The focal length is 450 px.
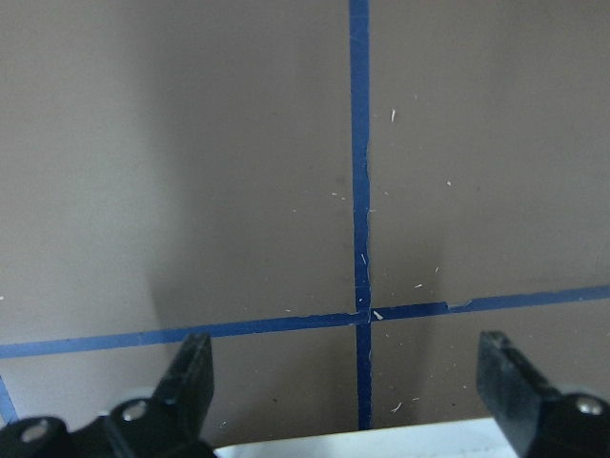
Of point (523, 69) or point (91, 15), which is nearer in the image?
point (91, 15)

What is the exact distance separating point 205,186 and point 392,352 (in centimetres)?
16.3

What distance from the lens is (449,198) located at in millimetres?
259

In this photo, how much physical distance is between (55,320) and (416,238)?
0.225 metres

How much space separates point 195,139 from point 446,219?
0.492 ft

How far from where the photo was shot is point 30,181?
0.240 m

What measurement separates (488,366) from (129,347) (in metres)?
0.228

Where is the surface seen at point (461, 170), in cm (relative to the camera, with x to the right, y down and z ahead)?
(8.5, -3.3, 25.3)

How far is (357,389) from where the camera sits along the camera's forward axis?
30.7cm

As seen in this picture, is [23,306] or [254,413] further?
[254,413]

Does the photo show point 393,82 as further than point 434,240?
No

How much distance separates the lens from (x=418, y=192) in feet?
0.841

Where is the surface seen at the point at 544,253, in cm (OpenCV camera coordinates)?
(14.5, 1.6, 27.7)

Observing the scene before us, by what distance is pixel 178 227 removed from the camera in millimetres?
255

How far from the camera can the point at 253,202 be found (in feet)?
0.828

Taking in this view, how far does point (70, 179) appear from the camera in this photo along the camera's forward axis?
241 millimetres

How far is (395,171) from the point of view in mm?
251

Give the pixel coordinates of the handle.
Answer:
(381,444)
